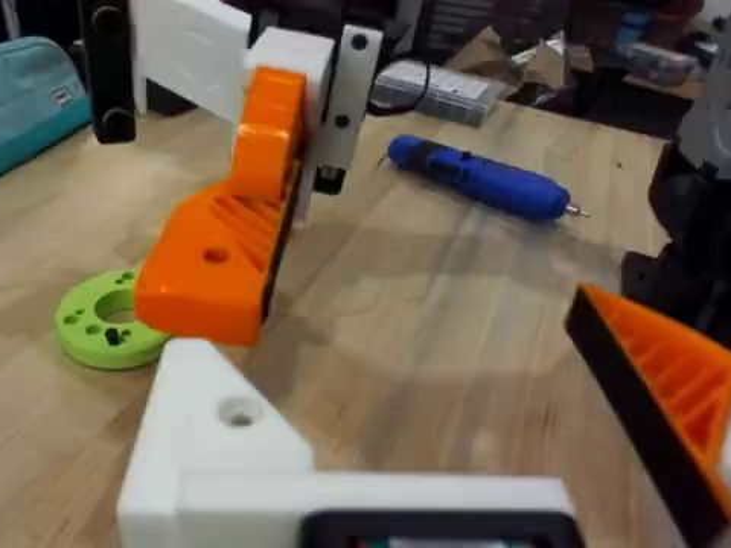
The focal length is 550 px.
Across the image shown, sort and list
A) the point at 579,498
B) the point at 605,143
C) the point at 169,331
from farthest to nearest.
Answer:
the point at 605,143 > the point at 579,498 > the point at 169,331

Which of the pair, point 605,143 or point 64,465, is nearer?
point 64,465

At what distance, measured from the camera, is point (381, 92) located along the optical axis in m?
0.83

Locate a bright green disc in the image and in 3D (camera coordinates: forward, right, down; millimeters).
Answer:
[105,317], at (388, -189, 32)

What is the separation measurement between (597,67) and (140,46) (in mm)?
1517

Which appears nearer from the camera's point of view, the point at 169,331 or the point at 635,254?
the point at 169,331

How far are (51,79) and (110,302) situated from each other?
1.157 ft

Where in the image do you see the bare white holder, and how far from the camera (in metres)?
[210,442], 0.102 metres

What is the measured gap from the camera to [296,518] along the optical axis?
87 millimetres

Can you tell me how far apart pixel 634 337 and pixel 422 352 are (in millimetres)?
275

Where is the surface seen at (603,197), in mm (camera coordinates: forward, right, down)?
(682, 278, -90)

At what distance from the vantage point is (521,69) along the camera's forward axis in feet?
4.97

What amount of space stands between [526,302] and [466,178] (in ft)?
0.58

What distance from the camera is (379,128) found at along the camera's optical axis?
2.498ft

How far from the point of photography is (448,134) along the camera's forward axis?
2.539ft

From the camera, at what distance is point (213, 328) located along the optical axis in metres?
0.16

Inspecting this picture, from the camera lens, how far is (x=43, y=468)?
29.3 centimetres

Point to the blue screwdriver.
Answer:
(477, 172)

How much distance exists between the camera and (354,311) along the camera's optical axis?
0.45 meters

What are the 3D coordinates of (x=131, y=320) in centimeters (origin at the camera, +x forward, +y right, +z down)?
(39.0, -17.1, 3.4)
